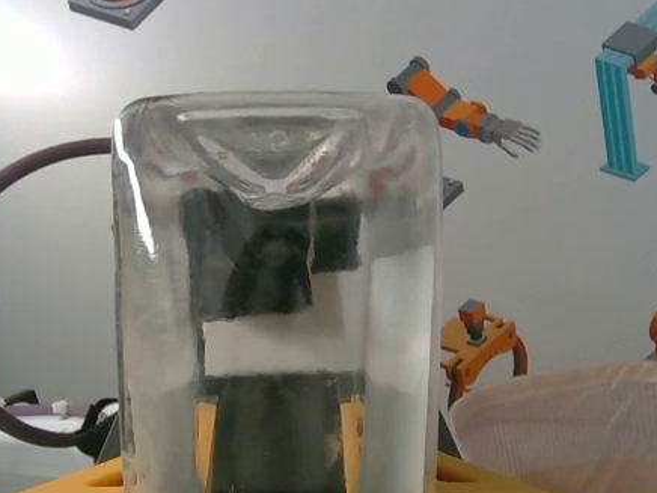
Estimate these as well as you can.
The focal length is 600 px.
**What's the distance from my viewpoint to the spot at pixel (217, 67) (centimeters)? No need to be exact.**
The spot at pixel (217, 67) sits about 67 centimeters away.

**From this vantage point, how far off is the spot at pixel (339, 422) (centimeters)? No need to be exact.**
I'd estimate 7 centimeters.

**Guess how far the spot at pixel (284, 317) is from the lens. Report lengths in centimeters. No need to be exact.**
The camera is 7 centimeters from the spot at pixel (284, 317).

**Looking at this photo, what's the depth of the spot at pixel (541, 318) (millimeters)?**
Roughly 771 millimeters from the viewpoint.

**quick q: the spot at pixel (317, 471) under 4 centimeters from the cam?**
no

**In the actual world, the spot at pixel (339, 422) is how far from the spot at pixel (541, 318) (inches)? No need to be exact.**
Roughly 30 inches.

